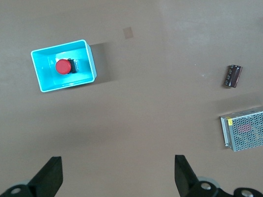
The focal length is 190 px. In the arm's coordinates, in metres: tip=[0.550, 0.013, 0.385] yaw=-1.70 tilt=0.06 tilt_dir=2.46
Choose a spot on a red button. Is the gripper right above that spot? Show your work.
Red button: pixel (63, 66)
Going straight down, the gripper lands at: (132, 91)
Offset right in the image ~ -0.167 m
Offset up in the image ~ 0.077 m
Image right, in the arm's axes = (cos(yaw), sin(yaw)) = (cos(-1.70), sin(-1.70)) = (-0.129, -0.992)
Image up, in the arm's axes = (-sin(yaw), cos(yaw)) = (0.992, -0.129)
Move = offset right * image right + offset up * image up = -0.167 * (-0.129, -0.992) + 0.077 * (0.992, -0.129) = (0.098, 0.156) m
Goal = tip + move = (0.550, 0.013) + (0.098, 0.156) = (0.648, 0.169) m
Length of the move = sqrt(0.098**2 + 0.156**2) = 0.184 m
Lined up (within 0.02 m)? 0.184 >= 0.02, so no
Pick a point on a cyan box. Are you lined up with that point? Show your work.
Cyan box: pixel (91, 64)
Going straight down, the gripper lands at: (132, 91)
Offset right in the image ~ -0.100 m
Offset up in the image ~ 0.081 m
Image right, in the arm's axes = (cos(yaw), sin(yaw)) = (cos(-1.70), sin(-1.70)) = (-0.129, -0.992)
Image up, in the arm's axes = (-sin(yaw), cos(yaw)) = (0.992, -0.129)
Move = offset right * image right + offset up * image up = -0.100 * (-0.129, -0.992) + 0.081 * (0.992, -0.129) = (0.093, 0.089) m
Goal = tip + move = (0.550, 0.013) + (0.093, 0.089) = (0.643, 0.102) m
Length of the move = sqrt(0.093**2 + 0.089**2) = 0.129 m
Lined up (within 0.02 m)? 0.129 >= 0.02, so no
